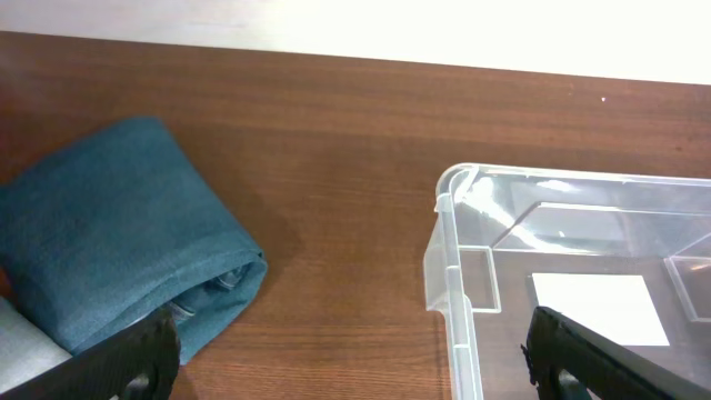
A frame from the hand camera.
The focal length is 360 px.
| closest between pixel x=406, y=211 and pixel x=81, y=257 | Pixel x=81, y=257. |
| pixel x=169, y=50 depth value | 0.534 metres. |
| camera-to-pixel x=213, y=340 distance | 0.341 metres. |
| sensor-to-pixel x=386, y=70 distance | 0.541 metres. |
| farther target (pixel x=468, y=195, pixel x=478, y=116) | Pixel x=478, y=116. |
| real distance pixel x=169, y=50 to pixel x=468, y=195 | 0.489 metres. |
